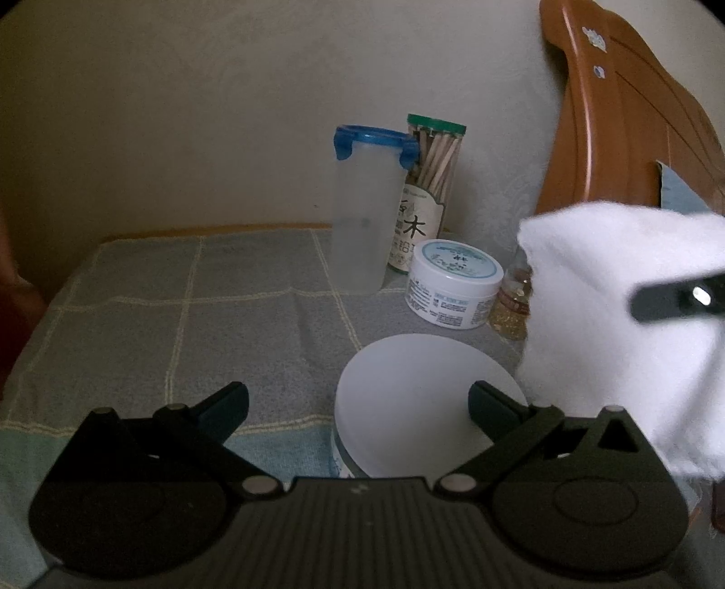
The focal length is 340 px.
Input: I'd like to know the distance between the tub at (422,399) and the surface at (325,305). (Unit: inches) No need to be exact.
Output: 7
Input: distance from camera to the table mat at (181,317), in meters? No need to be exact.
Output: 0.28
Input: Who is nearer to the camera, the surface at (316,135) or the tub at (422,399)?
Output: tub at (422,399)
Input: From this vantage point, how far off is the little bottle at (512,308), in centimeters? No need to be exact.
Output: 30
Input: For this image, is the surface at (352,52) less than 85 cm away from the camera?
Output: yes
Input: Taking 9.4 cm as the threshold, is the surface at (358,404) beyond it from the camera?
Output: yes
